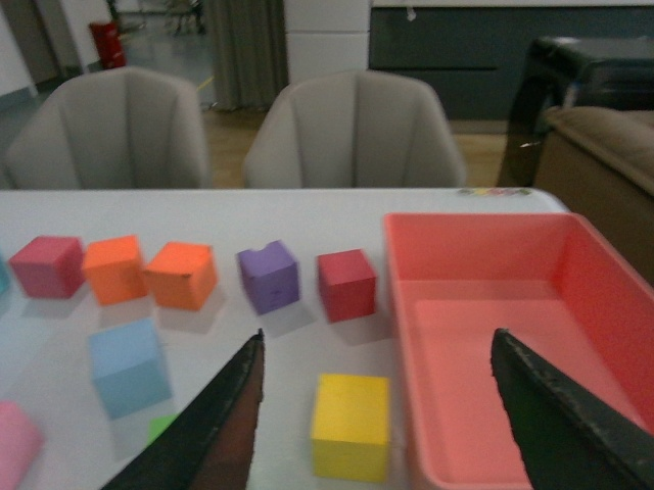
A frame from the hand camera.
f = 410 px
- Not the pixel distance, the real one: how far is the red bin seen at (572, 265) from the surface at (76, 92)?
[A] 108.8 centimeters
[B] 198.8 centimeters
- A
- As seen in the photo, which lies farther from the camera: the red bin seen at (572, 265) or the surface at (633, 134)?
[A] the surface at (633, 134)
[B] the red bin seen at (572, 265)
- A
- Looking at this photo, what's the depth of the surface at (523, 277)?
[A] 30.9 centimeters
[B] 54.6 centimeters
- B
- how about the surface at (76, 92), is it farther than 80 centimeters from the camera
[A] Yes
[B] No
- A
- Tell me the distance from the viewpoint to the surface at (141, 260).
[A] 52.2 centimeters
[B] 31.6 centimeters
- A
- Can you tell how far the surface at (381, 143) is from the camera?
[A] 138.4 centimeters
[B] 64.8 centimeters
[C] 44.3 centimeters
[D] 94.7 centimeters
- D
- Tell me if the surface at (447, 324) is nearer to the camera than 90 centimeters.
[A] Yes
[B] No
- A
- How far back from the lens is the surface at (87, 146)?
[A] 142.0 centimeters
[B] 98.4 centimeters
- B
